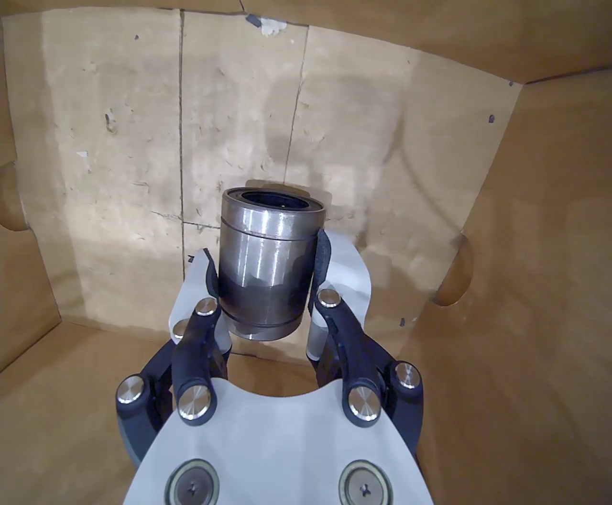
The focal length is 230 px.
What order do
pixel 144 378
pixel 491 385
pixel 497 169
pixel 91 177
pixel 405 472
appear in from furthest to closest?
pixel 91 177 → pixel 497 169 → pixel 491 385 → pixel 144 378 → pixel 405 472

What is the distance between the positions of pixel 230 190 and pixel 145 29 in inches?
3.65

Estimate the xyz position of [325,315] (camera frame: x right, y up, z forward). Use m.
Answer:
(0.012, -0.025, 0.083)

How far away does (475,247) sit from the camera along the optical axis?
12.4cm

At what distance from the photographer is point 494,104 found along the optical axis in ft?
0.36

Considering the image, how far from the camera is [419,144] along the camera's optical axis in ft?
0.40

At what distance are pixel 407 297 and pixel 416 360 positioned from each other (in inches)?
1.73

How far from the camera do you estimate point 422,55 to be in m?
0.10

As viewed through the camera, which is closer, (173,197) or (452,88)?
(452,88)

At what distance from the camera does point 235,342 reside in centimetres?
18.4

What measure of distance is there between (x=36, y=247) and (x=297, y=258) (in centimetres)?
19.8

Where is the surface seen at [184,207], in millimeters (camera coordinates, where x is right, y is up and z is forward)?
(-68, 23, 144)

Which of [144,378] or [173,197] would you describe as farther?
[173,197]

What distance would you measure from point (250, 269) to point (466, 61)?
144 millimetres

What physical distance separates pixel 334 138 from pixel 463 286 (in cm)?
11.3

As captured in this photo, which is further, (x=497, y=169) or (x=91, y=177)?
(x=91, y=177)

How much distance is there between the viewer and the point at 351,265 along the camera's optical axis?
0.319 ft

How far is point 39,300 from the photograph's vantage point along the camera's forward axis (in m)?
0.17

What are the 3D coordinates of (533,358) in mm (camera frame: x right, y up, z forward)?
(94, -44, 80)

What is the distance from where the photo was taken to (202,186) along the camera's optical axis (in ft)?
0.46

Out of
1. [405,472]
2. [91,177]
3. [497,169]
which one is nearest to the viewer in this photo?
[405,472]

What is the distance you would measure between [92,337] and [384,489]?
0.23 metres

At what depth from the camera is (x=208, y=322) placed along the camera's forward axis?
8.2cm
